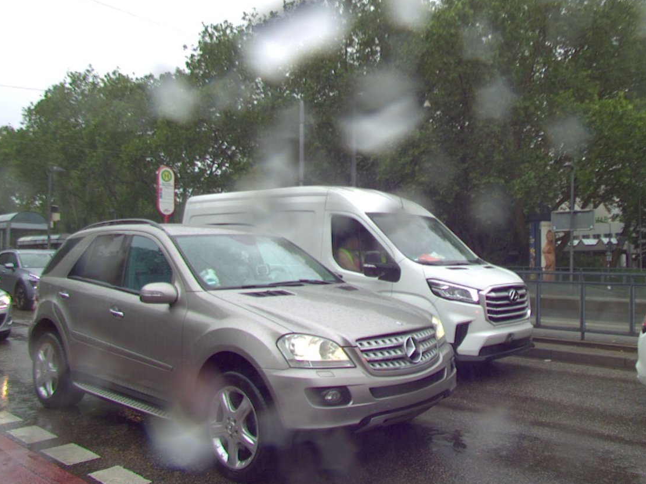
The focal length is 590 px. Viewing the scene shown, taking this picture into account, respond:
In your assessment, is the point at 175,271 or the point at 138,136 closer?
the point at 175,271

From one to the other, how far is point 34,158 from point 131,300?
229 ft

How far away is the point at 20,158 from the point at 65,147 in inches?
349

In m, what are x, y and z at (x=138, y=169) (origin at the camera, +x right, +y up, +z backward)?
(-18.45, 7.15, -60.39)

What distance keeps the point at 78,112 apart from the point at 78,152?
35.8 feet

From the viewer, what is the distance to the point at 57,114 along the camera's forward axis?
63944mm

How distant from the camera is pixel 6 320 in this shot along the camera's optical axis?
1020cm

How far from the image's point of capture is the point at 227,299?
4.06 metres

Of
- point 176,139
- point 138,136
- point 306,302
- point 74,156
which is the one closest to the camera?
point 306,302

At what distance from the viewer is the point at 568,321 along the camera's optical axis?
10.3 metres

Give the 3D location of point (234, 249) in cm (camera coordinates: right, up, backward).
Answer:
(-76, -6, -520)

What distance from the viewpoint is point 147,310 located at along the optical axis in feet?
14.9

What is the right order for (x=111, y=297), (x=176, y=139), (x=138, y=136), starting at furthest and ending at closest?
1. (x=138, y=136)
2. (x=176, y=139)
3. (x=111, y=297)

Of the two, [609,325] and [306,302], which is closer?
[306,302]

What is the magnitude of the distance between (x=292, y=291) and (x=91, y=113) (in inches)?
2548

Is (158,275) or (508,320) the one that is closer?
(158,275)

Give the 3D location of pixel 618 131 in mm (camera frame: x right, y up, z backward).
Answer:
(14622, 5344, -28100)

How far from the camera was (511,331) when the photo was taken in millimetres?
6608

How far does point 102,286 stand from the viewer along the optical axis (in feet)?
16.9

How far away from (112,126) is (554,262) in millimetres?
39081

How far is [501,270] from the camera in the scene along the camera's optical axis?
23.7 ft

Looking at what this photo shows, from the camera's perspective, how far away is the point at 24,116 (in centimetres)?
7304

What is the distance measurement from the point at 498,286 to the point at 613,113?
26508 millimetres
